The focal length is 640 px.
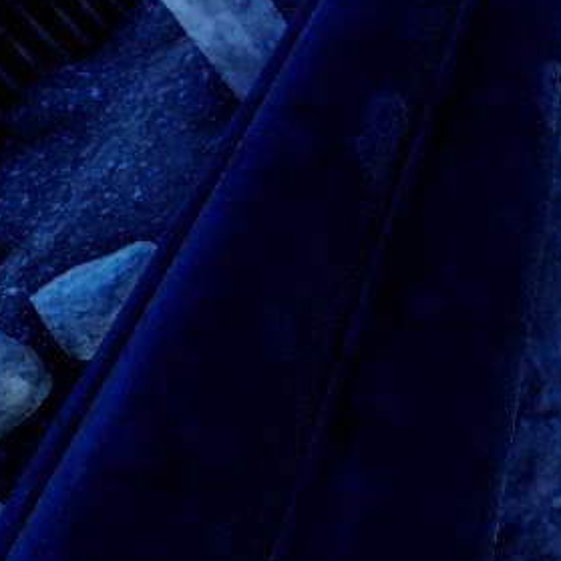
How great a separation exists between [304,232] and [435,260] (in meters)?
0.62

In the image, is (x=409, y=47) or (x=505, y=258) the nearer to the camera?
(x=505, y=258)

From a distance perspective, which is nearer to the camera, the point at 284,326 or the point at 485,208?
the point at 284,326

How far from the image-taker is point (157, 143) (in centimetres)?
718

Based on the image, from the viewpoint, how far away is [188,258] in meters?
2.17

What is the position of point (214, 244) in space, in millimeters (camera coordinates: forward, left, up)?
(2135, 225, 129)

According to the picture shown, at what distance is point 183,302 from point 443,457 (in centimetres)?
95

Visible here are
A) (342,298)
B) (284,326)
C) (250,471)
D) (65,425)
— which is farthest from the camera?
(65,425)

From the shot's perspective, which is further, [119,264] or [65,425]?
[119,264]

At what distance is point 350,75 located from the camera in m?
2.54

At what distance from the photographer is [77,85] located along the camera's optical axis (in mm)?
8872

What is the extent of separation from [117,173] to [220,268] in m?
5.49

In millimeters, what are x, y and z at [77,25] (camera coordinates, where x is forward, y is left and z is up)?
(9807, 3227, 4065)

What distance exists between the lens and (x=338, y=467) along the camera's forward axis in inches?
84.3

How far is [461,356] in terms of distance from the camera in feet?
7.47

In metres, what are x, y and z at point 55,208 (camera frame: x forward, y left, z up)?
(7.41, 2.65, 0.87)

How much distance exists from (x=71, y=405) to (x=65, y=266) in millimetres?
3173

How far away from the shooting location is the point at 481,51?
10.5ft

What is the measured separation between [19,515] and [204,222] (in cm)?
170

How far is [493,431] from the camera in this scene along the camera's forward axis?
2.22 m

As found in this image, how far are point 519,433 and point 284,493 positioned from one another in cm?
237

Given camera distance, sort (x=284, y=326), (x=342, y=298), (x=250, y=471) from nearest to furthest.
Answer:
(x=250, y=471)
(x=284, y=326)
(x=342, y=298)

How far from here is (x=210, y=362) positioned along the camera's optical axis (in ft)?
6.17
